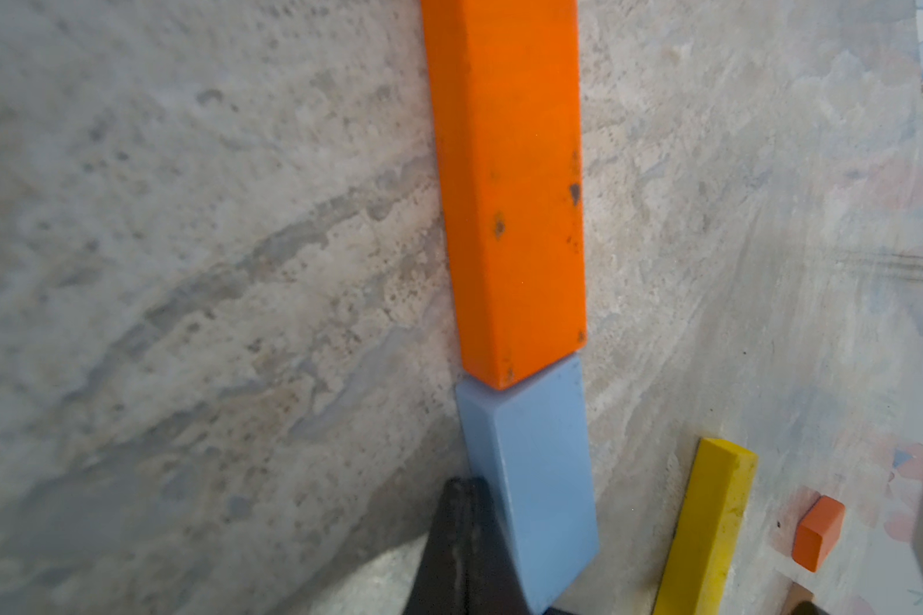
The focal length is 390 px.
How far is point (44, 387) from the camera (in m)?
0.053
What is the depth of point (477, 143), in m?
0.071
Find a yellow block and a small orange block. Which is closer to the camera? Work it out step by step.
Yellow block: at (708, 528), depth ≈ 16.5 cm
Small orange block: at (818, 529), depth ≈ 29.0 cm
Depths: 16.5 < 29.0
Closer: yellow block
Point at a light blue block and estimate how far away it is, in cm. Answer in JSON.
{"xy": [532, 472], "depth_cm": 9.1}
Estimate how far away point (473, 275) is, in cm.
8.0
